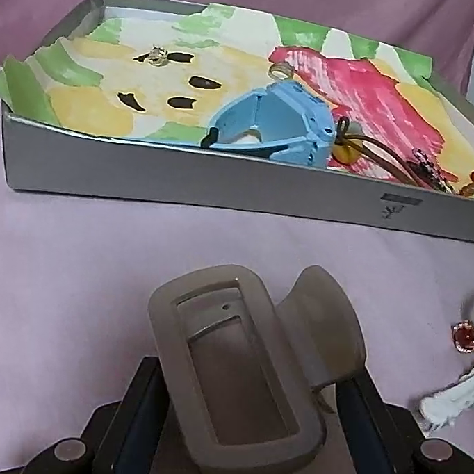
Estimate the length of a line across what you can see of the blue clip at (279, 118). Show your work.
Actual size ≈ 5.6 cm
Edges: (221, 108), (334, 129)
Apparent size = sqrt((334 - 221)^2 + (129 - 108)^2) = 115 px
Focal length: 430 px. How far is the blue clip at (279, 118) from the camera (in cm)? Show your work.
Distance = focal length * actual size / apparent size = 430 * 5.6 / 115 = 20.9 cm
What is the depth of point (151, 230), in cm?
17.2
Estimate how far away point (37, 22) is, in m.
0.650
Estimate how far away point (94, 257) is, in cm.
15.5
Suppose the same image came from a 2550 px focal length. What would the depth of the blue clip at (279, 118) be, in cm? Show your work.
Distance = focal length * actual size / apparent size = 2550 * 5.6 / 115 = 124.2 cm
